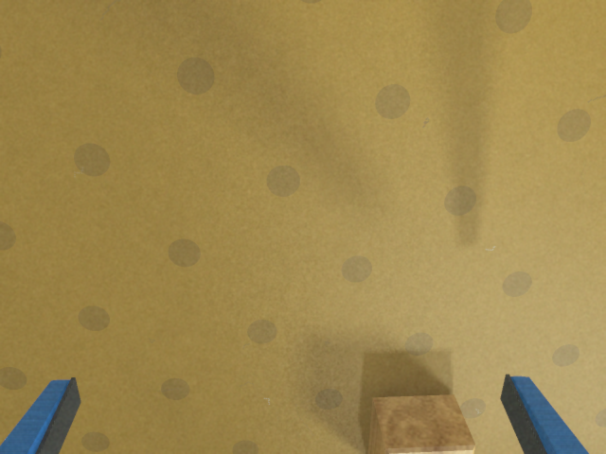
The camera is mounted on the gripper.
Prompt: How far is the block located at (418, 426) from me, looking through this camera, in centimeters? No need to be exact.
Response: 14cm

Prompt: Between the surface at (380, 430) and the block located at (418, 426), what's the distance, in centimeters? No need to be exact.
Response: 1cm

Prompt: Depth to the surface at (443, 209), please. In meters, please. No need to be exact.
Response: 0.12m

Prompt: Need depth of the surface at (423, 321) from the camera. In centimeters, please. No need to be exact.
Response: 14cm

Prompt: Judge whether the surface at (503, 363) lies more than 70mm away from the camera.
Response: yes

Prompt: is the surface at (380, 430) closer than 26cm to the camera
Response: yes

